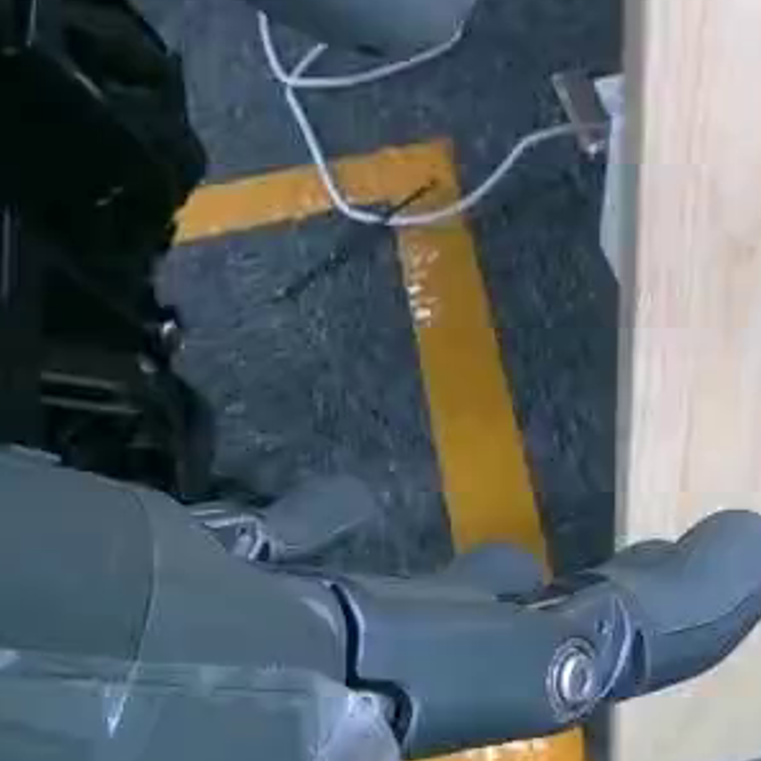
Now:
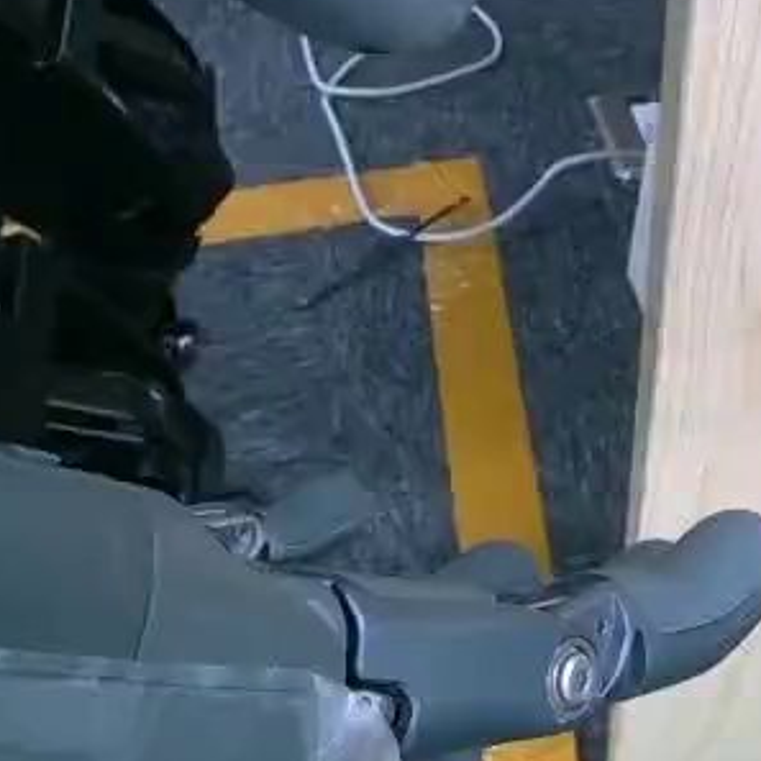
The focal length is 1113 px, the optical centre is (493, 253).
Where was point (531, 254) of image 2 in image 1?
[504, 232]
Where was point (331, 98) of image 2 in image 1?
[295, 89]
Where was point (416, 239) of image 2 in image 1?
[389, 224]
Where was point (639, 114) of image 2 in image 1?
[601, 87]
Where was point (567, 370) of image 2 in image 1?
[547, 343]
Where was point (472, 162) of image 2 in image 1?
[440, 145]
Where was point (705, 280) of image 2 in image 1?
[676, 211]
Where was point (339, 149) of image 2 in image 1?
[306, 139]
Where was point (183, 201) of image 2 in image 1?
[154, 183]
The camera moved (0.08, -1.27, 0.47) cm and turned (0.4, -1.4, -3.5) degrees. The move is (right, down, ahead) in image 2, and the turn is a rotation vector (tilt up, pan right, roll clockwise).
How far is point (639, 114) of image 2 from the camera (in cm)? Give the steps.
In image 1: (601, 87)
Lens distortion: small
Corrected for the turn = (601, 87) rotated by (-0.4, 1.4, 3.5) degrees = (638, 102)
Parallax in y = 102 - 114 = -12 px
Pixels from centre = 102 - 253 = -151 px
Depth = (focal length * move down - pixels from centre * move ahead) / parallax = (1113 * (-1.27) - (-151) * 0.47) / (-12) = (-1413.51 - (-70.97)) / (-12) = -1342.54 / (-12) = 111.9 cm
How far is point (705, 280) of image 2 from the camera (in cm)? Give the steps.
In image 1: (676, 211)
Lens distortion: small
Corrected for the turn = (676, 211) rotated by (-0.4, 1.4, 3.5) degrees = (706, 231)
Parallax in y = 231 - 280 = -49 px
Pixels from centre = 231 - 253 = -22 px
Depth = (focal length * move down - pixels from centre * move ahead) / parallax = (1113 * (-1.27) - (-22) * 0.47) / (-49) = (-1413.51 - (-10.34)) / (-49) = -1403.17 / (-49) = 28.6 cm
